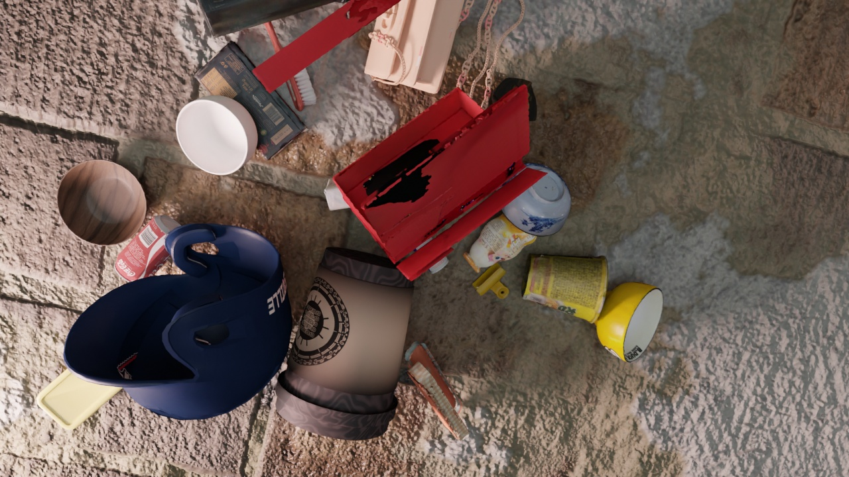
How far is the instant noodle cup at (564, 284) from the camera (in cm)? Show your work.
Endpoints: (523, 291), (607, 291)
Actual size ≈ 12.0 cm
Size in pixels = 607 − 523 = 84 px
Focal length ≈ 610 px
Depth = focal length × actual size / size in pixels = 610 × 12.0 / 84 = 87.1 cm
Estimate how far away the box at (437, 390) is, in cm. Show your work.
Endpoints: (409, 346), (463, 439)
Actual size ≈ 15.3 cm
Size in pixels = √((463 − 409)² + (439 − 346)²) = 108 px
Depth = focal length × actual size / size in pixels = 610 × 15.3 / 108 = 86.4 cm
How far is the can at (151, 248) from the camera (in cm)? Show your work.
Endpoints: (175, 220), (123, 278)
Actual size ≈ 10.9 cm
Size in pixels = √((175 − 123)² + (278 − 220)²) = 78 px
Depth = focal length × actual size / size in pixels = 610 × 10.9 / 78 = 85.2 cm
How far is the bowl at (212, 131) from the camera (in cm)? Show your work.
Endpoints: (176, 135), (258, 135)
Actual size ≈ 11.1 cm
Size in pixels = 258 − 176 = 82 px
Depth = focal length × actual size / size in pixels = 610 × 11.1 / 82 = 82.6 cm
